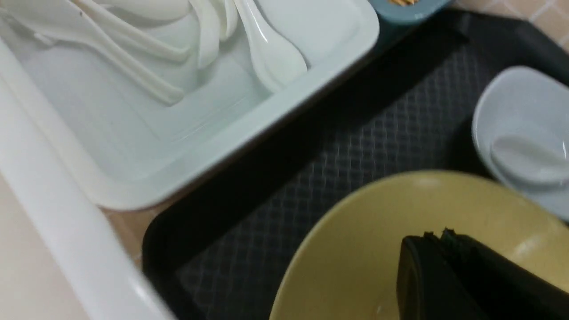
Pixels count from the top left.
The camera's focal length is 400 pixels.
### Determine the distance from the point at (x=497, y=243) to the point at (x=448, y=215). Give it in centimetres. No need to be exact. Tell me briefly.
~4 centimeters

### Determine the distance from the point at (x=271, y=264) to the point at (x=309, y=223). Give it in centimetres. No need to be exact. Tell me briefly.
~4 centimeters

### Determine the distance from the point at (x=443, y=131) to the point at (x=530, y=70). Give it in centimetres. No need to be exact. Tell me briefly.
~10 centimeters

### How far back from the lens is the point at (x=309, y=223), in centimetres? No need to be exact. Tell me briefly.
32 centimeters.

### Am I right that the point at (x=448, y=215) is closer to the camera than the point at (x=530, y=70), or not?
Yes

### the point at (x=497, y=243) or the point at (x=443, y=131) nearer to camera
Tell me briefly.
Closer: the point at (x=497, y=243)

